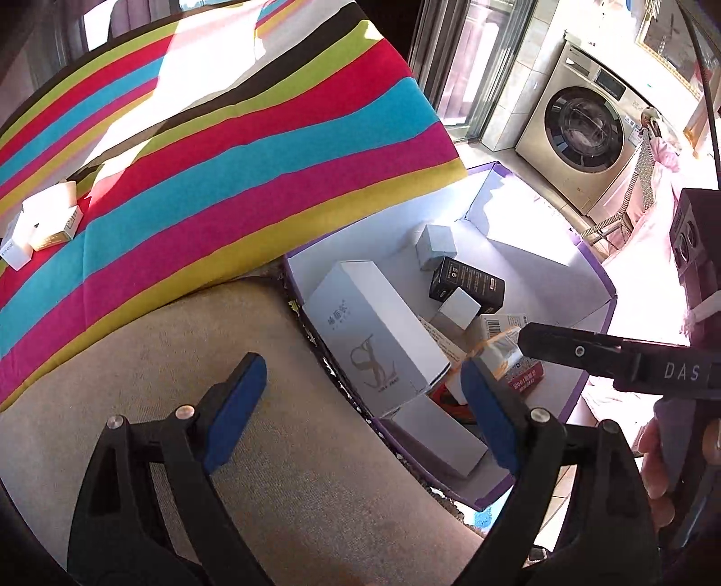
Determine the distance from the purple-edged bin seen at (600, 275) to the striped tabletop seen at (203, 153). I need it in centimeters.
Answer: About 45.4 cm, straight-line.
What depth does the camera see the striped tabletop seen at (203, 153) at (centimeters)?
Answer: The camera is 20.2 cm from the striped tabletop seen at (203, 153).
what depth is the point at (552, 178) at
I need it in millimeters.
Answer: It's about 1272 mm away.
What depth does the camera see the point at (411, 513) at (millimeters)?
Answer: 92 mm or so.
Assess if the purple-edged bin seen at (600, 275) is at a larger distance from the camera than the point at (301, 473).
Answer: yes
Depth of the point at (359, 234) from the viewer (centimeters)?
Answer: I'd say 25.4 cm.
